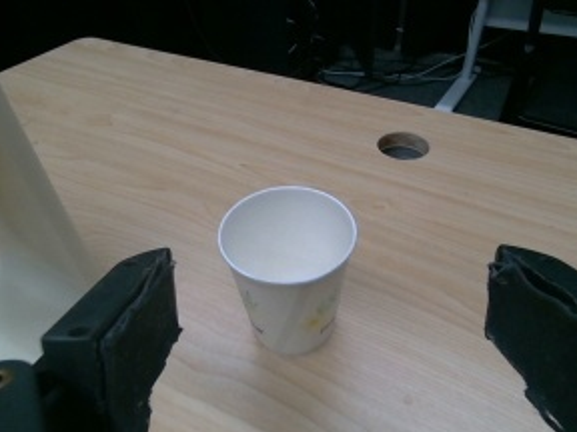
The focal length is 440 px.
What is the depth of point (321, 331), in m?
0.253
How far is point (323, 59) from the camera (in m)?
1.925
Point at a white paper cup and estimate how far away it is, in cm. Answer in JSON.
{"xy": [287, 235], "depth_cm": 26.1}
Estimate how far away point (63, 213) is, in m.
0.237
